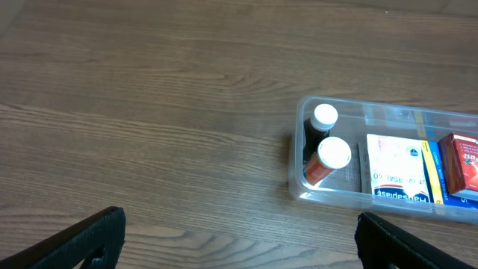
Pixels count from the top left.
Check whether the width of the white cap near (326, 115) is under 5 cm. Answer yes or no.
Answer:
Yes.
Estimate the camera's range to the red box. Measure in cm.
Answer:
34.2
